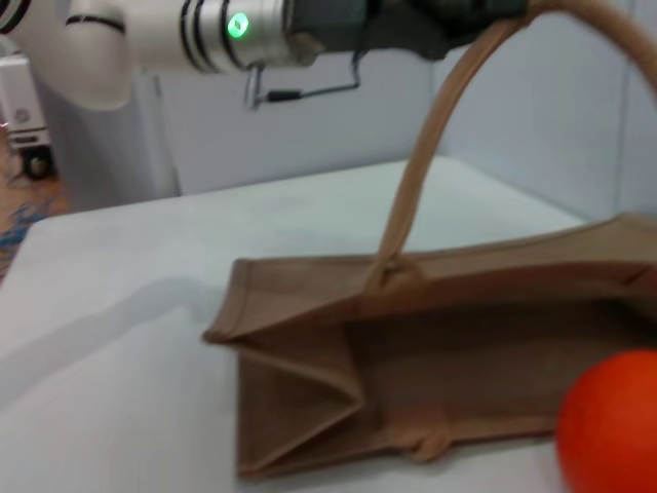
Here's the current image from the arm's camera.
Where in the image do you see the bag, and how far from the camera (in centimetres)? Not visible? Then just say "absent".
[432, 329], 48.0 cm
